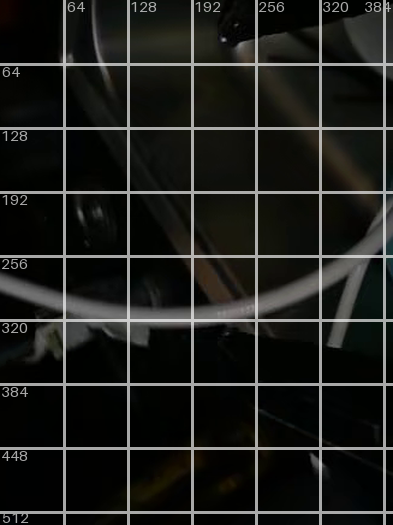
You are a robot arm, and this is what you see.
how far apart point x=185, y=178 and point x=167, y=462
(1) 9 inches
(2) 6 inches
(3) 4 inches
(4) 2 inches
1
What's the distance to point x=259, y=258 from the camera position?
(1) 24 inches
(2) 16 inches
2
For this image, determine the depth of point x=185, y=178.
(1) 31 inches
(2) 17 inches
2
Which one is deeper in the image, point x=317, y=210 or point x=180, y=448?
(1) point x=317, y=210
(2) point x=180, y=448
1
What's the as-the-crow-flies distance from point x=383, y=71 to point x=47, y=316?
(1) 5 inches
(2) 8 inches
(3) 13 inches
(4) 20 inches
3
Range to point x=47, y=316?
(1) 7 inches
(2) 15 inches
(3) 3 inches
2
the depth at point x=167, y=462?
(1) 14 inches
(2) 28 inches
1
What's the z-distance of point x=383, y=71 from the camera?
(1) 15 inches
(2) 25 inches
1
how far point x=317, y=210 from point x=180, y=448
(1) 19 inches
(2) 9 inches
2
